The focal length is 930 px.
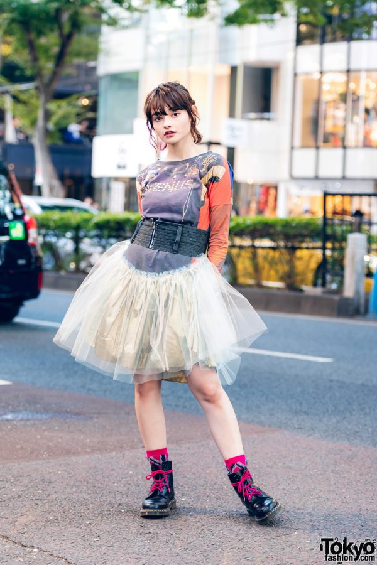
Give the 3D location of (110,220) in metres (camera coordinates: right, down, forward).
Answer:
(-1.44, -1.15, 17.14)

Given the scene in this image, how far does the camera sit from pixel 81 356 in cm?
406

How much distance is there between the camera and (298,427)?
600cm

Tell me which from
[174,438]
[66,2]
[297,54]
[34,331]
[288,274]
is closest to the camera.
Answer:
[174,438]

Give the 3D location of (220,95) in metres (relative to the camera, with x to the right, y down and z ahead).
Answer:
(1.27, -7.34, 36.53)

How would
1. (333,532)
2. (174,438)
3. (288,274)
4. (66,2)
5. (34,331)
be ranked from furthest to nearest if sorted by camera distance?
1. (66,2)
2. (288,274)
3. (34,331)
4. (174,438)
5. (333,532)

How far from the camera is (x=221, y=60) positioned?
3500 cm

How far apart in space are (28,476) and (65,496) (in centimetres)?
38

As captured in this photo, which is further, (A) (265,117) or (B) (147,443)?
(A) (265,117)

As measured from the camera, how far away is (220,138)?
120 feet

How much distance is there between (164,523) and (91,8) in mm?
24665

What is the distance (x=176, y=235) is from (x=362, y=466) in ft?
5.94

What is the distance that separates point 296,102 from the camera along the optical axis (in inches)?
1367

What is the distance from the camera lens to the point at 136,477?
181 inches

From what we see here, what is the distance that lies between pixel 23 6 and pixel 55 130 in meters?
14.2

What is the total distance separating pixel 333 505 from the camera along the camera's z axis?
417 cm

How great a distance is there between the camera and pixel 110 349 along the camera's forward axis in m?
3.97

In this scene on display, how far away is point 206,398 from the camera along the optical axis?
154 inches

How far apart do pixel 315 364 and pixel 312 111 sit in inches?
1052

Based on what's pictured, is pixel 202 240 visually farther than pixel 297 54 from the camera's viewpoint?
No

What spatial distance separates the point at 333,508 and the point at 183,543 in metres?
0.85

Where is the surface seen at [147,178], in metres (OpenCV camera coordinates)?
(-0.18, -0.46, 4.09)

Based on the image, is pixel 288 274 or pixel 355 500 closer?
pixel 355 500
